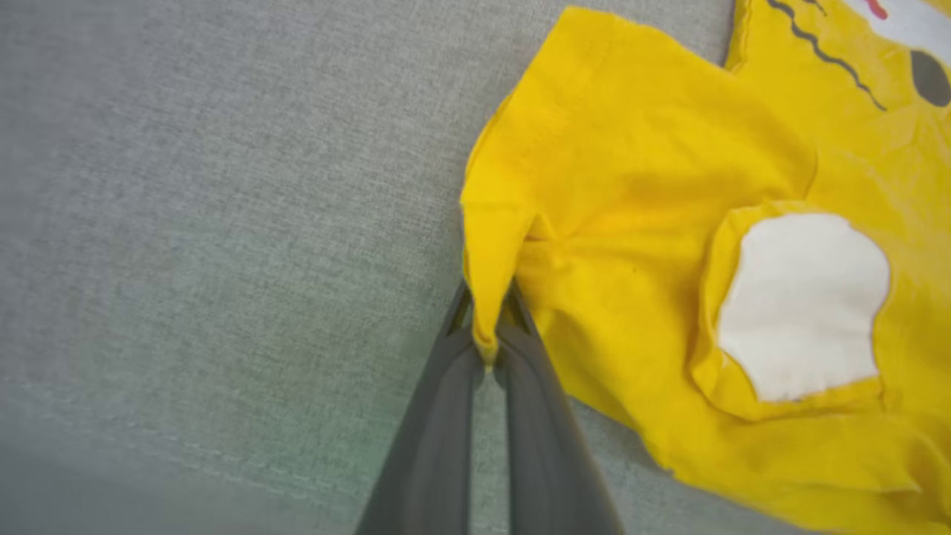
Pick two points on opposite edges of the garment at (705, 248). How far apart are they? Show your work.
Physical size ≈ 13.6 cm
Edge pixels: (705, 62), (705, 488)
Apparent size = 488 − 62 = 426 px
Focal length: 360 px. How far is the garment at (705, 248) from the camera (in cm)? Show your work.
Distance from the camera = focal length × physical size / apparent size = 360 × 13.6 / 426 = 11.5 cm
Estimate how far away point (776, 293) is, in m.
0.11
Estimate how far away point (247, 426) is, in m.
0.10
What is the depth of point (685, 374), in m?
0.11
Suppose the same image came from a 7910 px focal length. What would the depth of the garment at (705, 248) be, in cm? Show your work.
Distance from the camera = focal length × physical size / apparent size = 7910 × 13.6 / 426 = 252.5 cm
